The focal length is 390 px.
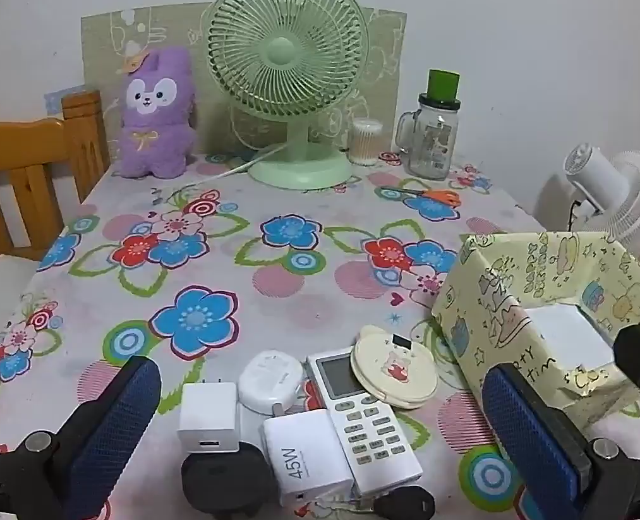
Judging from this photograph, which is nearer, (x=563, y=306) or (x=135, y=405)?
(x=135, y=405)

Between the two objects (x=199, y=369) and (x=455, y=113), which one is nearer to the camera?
(x=199, y=369)

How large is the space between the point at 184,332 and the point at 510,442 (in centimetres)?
29.7

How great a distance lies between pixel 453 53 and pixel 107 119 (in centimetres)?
67.3

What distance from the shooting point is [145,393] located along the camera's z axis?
9.7 cm

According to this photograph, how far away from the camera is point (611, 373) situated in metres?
0.179

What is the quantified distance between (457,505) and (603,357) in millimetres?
224

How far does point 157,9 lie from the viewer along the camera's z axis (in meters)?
0.521

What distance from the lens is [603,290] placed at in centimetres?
32.7

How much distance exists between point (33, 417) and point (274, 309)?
0.242 meters

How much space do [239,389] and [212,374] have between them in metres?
0.035

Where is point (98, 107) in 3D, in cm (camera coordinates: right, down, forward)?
(-39.7, -27.1, 57.6)

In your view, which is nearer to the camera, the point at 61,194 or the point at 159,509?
the point at 159,509

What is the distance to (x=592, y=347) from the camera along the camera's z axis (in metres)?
0.316

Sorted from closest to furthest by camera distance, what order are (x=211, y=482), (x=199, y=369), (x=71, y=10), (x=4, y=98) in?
(x=211, y=482) → (x=199, y=369) → (x=71, y=10) → (x=4, y=98)

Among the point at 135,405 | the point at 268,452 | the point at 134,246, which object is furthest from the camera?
the point at 134,246

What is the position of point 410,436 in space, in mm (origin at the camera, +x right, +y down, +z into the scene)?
(65, 128, 256)

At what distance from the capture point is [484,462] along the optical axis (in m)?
0.234

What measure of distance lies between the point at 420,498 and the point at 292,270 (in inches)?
10.38

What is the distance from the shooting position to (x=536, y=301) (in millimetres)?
347

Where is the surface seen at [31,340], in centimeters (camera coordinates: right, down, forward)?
(-27.5, 7.9, 29.1)

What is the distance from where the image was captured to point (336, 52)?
43.1 cm

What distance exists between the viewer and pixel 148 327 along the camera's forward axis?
32.7 centimetres
